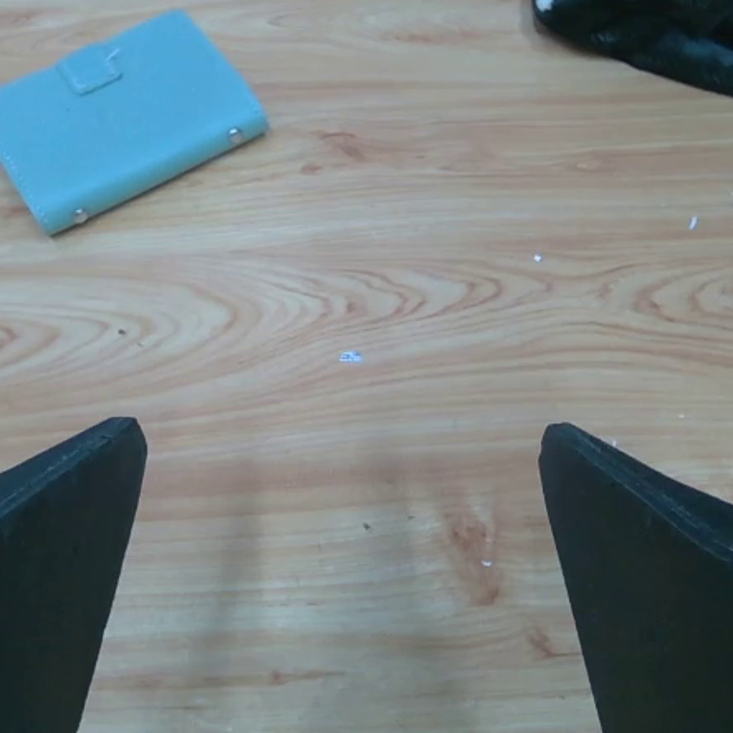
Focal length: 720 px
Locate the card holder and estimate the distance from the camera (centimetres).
x=118, y=119, 30cm
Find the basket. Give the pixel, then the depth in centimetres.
I can't tell, because I don't see any basket.
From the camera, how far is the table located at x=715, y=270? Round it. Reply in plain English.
From the look of it, the table located at x=715, y=270 is 26cm from the camera.
